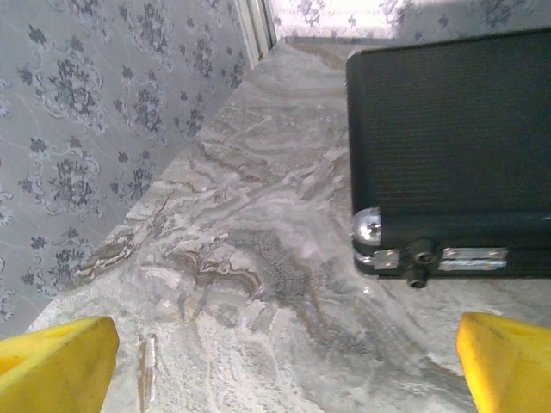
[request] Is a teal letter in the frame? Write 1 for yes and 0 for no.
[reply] 0
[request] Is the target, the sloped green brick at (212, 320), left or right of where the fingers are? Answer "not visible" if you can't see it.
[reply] not visible
